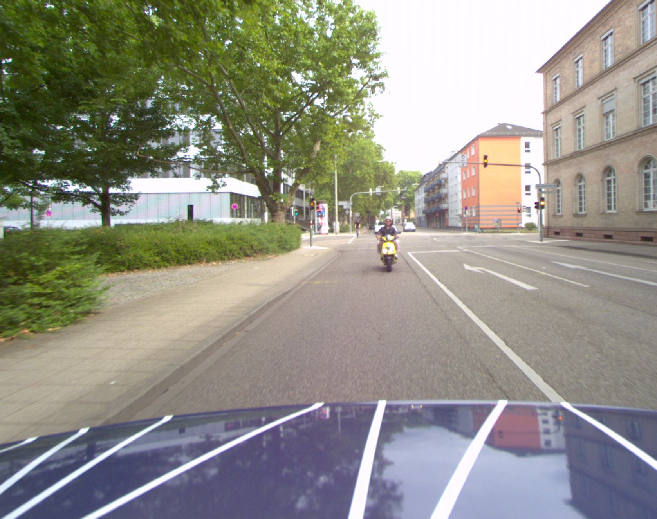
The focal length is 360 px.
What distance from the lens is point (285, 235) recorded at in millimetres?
17981

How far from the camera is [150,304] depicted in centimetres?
799

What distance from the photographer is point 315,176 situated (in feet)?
69.4

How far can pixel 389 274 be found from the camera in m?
11.1

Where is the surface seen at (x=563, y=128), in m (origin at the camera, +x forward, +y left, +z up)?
(22.66, -17.05, 9.39)

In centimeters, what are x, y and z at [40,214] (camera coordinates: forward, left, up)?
(547, 382, 65)

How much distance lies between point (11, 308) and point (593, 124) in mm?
26295

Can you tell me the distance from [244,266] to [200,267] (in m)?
1.51

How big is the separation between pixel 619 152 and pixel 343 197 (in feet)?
140

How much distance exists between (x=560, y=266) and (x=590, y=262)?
1.81 metres

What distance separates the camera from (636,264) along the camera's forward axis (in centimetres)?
1103

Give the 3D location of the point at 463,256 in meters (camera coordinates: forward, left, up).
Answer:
(15.28, -6.14, 0.13)

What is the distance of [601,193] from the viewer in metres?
18.9

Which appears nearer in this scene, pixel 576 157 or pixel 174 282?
pixel 174 282

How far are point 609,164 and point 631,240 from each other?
15.6 ft

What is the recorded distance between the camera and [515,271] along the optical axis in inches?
404

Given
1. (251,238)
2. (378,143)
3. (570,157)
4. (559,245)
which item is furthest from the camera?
(378,143)

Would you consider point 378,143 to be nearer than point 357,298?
No

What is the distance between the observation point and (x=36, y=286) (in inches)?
223

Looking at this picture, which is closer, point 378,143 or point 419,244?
point 419,244

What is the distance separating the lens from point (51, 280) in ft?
19.4

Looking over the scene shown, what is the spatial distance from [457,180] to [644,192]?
4135 centimetres

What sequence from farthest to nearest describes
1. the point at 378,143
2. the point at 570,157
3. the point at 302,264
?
1. the point at 378,143
2. the point at 570,157
3. the point at 302,264
